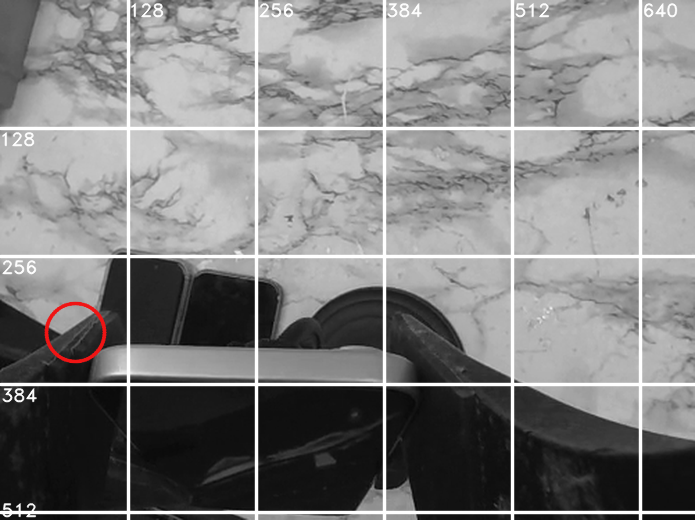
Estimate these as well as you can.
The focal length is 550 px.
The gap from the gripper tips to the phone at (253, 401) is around 0.039 metres.
